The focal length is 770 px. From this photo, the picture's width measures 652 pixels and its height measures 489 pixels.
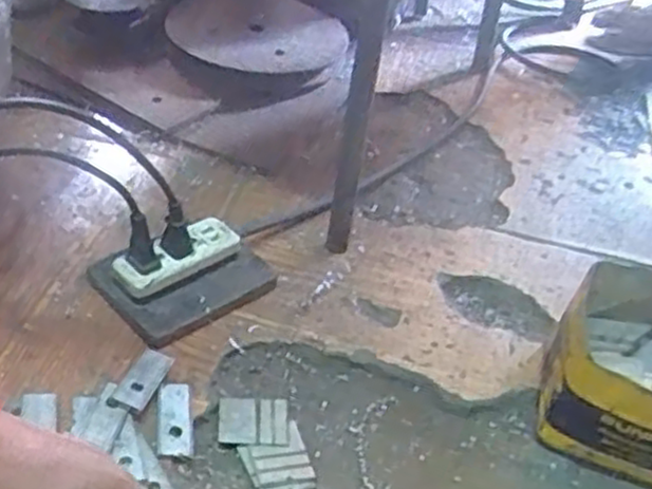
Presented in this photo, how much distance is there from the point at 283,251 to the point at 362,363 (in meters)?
0.134

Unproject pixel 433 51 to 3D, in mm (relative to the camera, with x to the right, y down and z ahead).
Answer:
(134, -248, 1043)

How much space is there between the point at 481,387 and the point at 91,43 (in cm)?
60.7

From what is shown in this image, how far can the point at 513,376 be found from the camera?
63.4 centimetres

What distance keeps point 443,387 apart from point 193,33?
1.745 ft

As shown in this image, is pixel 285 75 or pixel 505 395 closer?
pixel 505 395

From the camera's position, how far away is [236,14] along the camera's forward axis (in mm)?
958

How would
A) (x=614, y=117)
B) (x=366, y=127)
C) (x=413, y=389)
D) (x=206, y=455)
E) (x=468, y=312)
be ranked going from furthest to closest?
(x=614, y=117) → (x=366, y=127) → (x=468, y=312) → (x=413, y=389) → (x=206, y=455)

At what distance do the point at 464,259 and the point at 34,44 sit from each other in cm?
54.8

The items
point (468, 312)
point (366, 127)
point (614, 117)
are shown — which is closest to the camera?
point (468, 312)

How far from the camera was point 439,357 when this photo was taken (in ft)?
2.082

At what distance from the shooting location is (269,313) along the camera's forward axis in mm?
635

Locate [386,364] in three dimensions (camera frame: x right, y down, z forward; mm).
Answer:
(45, 94, 623)

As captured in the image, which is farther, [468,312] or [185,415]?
[468,312]

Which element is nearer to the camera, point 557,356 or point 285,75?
point 557,356

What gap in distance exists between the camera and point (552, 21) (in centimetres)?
122.6

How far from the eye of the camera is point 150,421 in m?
0.541

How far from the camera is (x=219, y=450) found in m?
0.543

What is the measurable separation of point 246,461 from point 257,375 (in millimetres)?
77

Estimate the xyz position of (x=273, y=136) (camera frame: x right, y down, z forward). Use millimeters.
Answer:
(-57, -115, 836)

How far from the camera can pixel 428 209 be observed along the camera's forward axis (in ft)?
2.612

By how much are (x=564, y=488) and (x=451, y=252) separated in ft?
0.784

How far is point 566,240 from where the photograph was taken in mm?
778
